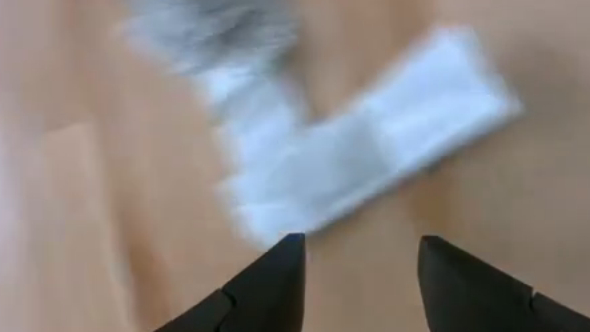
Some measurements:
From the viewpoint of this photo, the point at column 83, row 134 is 16 cm away.
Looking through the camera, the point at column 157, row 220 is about 15 cm away.
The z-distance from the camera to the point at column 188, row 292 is 15 cm.
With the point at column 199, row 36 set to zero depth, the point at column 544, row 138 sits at -2 cm.
